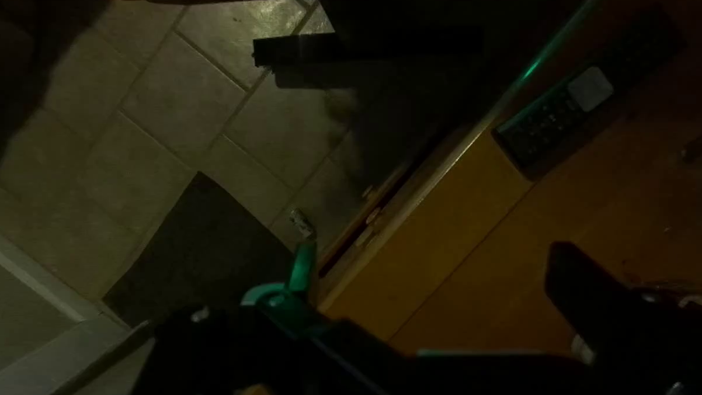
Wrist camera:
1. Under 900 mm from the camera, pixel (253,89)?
No.
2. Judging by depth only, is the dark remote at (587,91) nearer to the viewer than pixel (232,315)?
No.
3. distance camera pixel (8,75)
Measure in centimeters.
About 138.6 cm.
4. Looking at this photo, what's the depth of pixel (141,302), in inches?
It's about 56.9 in away.
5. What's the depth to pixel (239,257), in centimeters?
Its depth is about 138.8 cm.
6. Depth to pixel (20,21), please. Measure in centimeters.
It's roughly 131.1 cm from the lens.
